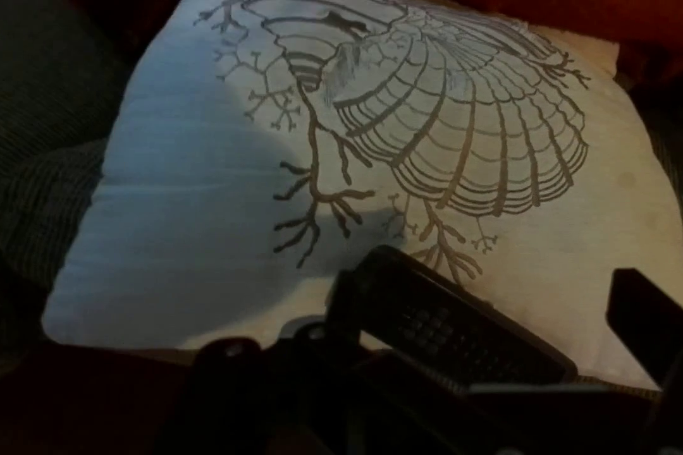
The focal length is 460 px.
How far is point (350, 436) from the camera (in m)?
0.10
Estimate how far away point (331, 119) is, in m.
0.28
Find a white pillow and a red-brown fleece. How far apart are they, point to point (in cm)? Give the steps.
White pillow: pixel (183, 189), depth ~ 26.4 cm
Red-brown fleece: pixel (656, 26), depth ~ 42.8 cm
Difference across the image ~ 39.6 cm
Depth difference = 42.8 - 26.4 = 16.4 cm
Distance = sqrt(difference across the image**2 + depth difference**2) = sqrt(39.6**2 + 16.4**2) = 42.9 cm
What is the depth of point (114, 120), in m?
0.45
